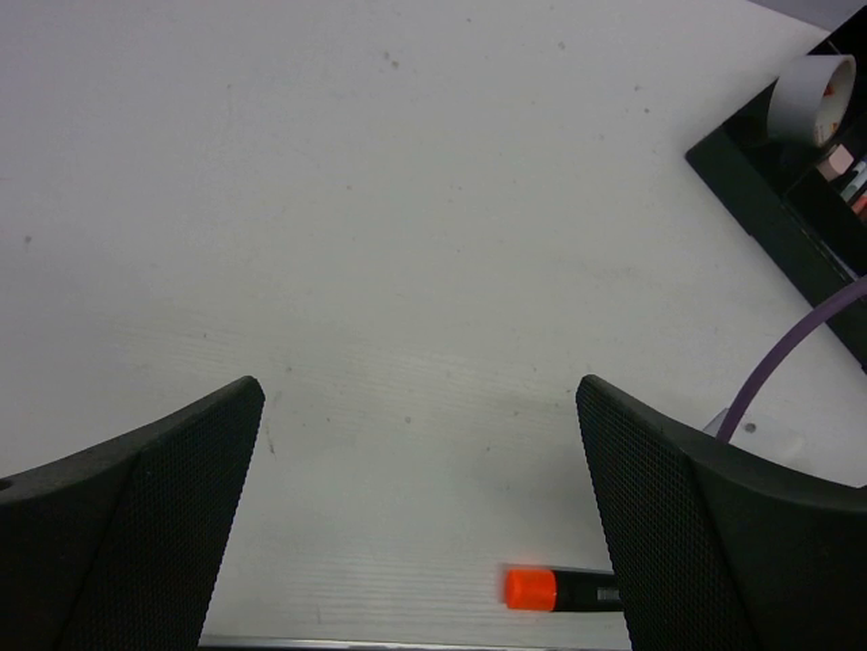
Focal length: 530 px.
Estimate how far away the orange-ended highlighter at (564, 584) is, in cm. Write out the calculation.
Real span ~ 2.6 cm
Opposite edges: (564, 570), (564, 610)
Apparent span = 610 - 570 = 40 px
Distance from the camera = focal length * real span / apparent span = 530 * 2.6 / 40 = 34.5 cm
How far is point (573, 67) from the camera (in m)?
0.521
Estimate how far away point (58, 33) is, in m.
0.390
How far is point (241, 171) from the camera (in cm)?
40.0
